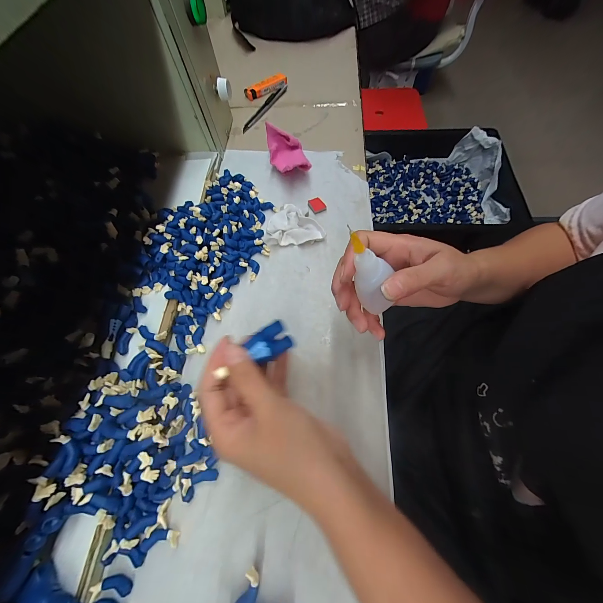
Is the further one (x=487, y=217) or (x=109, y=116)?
(x=487, y=217)

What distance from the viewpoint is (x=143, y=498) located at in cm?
21.9

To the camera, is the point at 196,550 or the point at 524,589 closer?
the point at 196,550

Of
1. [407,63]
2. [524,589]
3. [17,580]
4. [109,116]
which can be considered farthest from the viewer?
[407,63]

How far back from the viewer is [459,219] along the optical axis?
1.922 ft

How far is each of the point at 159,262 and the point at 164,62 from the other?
0.225 m

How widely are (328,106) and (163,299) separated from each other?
0.417 meters

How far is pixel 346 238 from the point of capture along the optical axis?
0.323 m

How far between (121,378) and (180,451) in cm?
9.0

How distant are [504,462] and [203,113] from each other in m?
0.511

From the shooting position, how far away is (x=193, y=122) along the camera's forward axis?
349 mm

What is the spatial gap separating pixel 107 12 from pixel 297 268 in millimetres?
315

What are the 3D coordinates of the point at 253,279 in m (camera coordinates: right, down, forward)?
(-0.058, -0.027, 0.311)

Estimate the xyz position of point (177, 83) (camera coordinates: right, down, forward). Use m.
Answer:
(-0.148, -0.261, 0.309)

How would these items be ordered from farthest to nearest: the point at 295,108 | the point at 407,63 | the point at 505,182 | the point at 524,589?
the point at 407,63
the point at 505,182
the point at 295,108
the point at 524,589

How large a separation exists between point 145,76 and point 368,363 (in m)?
0.419

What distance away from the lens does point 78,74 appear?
0.306 m

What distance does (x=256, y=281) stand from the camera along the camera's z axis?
311 mm

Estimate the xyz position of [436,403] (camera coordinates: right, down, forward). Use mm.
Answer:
(173, 130, 331)

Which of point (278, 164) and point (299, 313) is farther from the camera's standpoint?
point (278, 164)

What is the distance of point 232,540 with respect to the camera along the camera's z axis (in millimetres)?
210

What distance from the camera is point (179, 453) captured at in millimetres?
232

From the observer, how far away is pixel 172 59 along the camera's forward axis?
287mm
